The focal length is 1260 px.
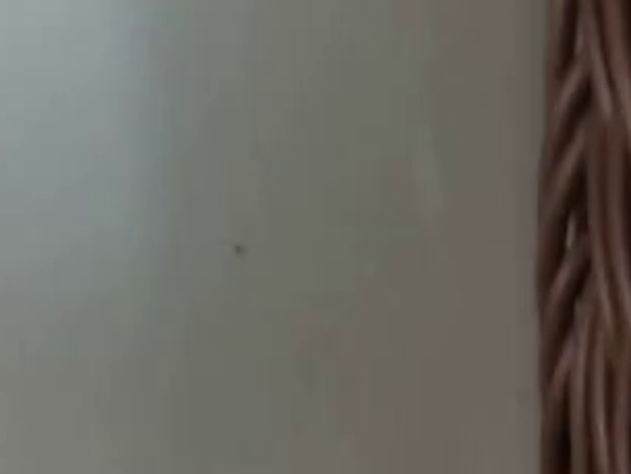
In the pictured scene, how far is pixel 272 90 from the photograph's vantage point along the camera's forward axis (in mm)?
132

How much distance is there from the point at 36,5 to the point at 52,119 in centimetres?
1.0

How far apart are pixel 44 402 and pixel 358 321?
35 mm

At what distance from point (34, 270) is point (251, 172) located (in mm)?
24

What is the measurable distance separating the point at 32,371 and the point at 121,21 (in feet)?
0.113

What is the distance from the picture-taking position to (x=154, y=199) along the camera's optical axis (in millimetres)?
127

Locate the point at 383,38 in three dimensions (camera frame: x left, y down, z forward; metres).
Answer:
(-0.007, -0.021, 0.138)

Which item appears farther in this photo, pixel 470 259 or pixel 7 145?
pixel 470 259

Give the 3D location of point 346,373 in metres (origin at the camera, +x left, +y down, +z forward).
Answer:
(-0.003, 0.015, 0.138)

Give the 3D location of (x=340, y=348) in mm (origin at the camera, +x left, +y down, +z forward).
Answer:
(-3, 12, 137)

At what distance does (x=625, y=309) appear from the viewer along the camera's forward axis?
0.114m

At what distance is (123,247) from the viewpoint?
12.5 cm

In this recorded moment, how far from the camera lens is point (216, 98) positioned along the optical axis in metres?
0.129

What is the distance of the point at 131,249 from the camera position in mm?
126

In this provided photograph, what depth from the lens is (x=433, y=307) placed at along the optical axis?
14.3 cm

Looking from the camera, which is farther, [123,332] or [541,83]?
[541,83]

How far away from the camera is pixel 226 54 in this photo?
0.130 meters

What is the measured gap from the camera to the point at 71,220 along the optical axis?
0.403ft

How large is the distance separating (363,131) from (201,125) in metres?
0.019

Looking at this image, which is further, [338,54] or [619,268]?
[338,54]
